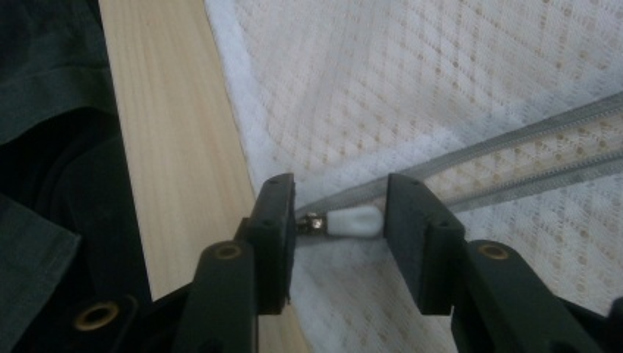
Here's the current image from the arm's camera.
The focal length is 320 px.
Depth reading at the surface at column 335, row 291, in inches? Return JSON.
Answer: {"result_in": 4.6}
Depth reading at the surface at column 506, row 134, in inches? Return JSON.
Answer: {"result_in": 4.6}
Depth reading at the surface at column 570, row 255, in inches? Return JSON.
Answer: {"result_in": 4.3}
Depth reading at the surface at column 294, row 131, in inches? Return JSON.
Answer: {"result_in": 5.1}
